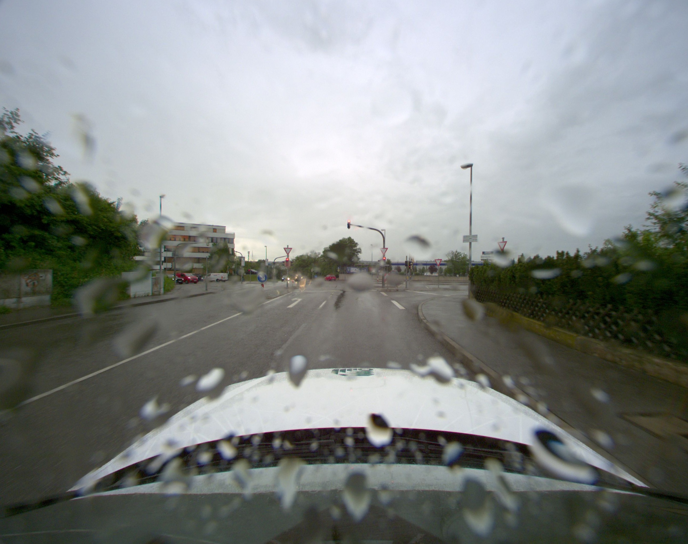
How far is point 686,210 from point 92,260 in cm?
2661

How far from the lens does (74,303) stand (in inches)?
469

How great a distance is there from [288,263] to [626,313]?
1503 cm

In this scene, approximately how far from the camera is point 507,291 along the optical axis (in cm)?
760

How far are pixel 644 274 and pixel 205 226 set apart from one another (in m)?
89.6

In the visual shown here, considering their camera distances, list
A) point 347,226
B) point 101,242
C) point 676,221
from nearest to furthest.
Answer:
point 676,221 < point 101,242 < point 347,226

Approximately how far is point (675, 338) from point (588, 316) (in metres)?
0.94

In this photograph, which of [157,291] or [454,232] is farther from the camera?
[157,291]

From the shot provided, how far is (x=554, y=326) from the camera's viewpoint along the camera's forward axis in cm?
518

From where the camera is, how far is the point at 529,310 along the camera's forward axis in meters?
5.99

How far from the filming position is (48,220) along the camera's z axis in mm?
13016

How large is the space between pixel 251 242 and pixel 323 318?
9619 mm

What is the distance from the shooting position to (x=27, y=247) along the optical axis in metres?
12.6

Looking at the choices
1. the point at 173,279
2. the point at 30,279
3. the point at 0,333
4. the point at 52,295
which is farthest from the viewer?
the point at 173,279

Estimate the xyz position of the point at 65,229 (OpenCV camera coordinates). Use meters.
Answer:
(-16.11, -2.28, 14.64)

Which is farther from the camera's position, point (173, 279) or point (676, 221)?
point (173, 279)

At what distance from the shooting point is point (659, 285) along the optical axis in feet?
11.9

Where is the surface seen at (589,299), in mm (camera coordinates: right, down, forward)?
(4269, 506, 4574)

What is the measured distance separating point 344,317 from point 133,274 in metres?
14.9

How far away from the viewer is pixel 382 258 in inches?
867

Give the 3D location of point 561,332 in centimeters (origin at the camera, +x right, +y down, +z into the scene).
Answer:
(399, 115, 483)

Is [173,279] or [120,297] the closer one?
[120,297]

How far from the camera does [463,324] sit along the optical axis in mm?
6865
